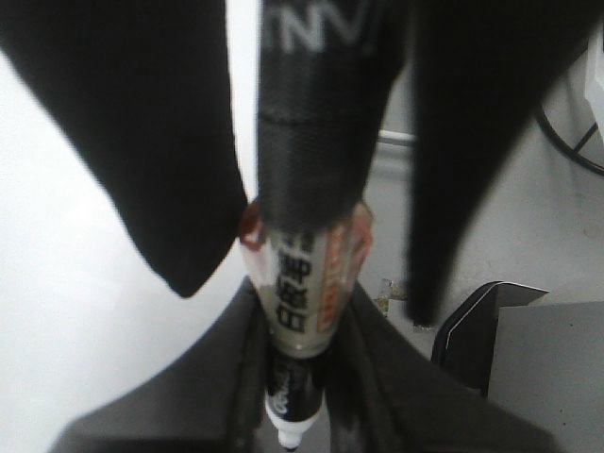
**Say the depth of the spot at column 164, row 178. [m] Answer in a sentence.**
Relative to the camera, the spot at column 164, row 178 sits at a depth of 0.076 m.

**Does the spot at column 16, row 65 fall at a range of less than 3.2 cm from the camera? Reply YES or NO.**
NO.

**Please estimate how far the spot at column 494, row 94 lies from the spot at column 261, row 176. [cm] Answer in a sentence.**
The distance separating the spot at column 494, row 94 and the spot at column 261, row 176 is roughly 3.6 cm.

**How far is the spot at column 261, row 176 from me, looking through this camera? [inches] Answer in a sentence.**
From the lens, the spot at column 261, row 176 is about 3.0 in away.

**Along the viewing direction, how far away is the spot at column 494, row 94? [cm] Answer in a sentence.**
From the viewpoint of this photo, the spot at column 494, row 94 is 6.0 cm away.

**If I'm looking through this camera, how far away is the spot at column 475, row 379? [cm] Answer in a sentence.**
Looking through the camera, the spot at column 475, row 379 is about 83.1 cm away.

